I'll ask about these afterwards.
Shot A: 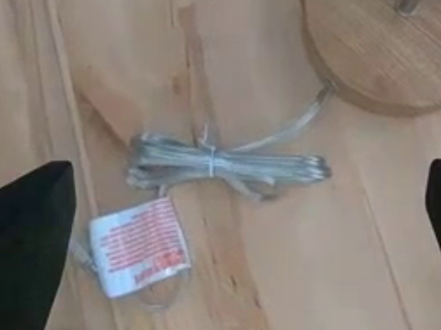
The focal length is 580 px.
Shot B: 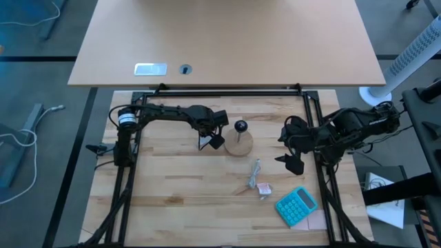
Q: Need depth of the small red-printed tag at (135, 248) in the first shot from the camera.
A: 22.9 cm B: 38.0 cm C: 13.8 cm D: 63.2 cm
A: B
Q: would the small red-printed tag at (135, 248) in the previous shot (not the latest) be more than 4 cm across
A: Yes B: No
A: A
